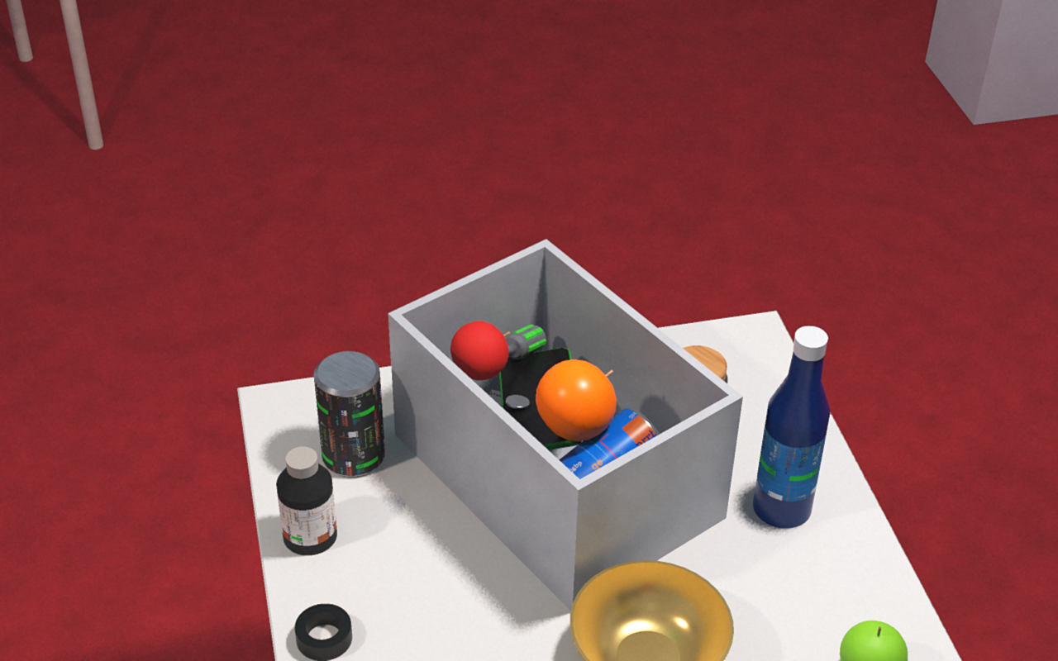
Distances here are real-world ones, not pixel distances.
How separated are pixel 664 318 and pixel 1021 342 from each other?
61.0 cm

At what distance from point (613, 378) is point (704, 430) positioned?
19.4 cm

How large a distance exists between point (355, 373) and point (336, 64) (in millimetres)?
1911

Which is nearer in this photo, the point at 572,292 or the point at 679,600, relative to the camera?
the point at 679,600

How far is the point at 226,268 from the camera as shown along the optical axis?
290.3 cm

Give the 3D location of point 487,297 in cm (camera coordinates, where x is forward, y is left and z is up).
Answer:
(168.2, 4.3, 3.5)

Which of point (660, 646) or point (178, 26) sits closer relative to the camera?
point (660, 646)

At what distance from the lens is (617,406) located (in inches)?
67.30

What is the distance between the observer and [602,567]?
153.8cm

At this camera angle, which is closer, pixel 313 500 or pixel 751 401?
pixel 313 500

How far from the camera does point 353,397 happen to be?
63.02 inches

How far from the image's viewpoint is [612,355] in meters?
1.674

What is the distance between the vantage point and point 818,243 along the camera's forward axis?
2981mm

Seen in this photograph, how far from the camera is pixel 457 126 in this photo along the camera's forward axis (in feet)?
10.660

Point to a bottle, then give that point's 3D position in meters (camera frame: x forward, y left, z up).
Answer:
(306, 503), at (1.548, 0.212, -0.165)

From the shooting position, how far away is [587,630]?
4.935ft

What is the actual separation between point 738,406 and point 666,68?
6.527 feet

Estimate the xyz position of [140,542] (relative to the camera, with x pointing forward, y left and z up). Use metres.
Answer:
(2.415, 0.577, -0.315)
